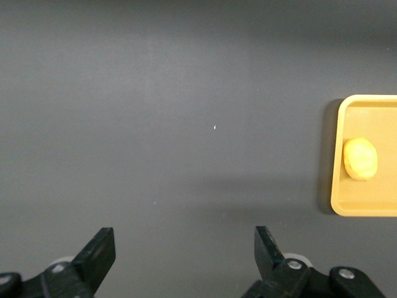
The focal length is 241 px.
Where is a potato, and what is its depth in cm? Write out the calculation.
Pixel: (360, 158)
Edges: (360, 138), (360, 180)
Size in the image = 180 − 138 = 42 px
Actual size ≈ 8.8 cm
Depth = focal length × actual size ÷ size in the image = 241 × 8.8 ÷ 42 = 50.5 cm
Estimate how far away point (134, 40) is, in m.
0.50
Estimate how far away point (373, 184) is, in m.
0.54
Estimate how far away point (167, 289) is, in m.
0.58
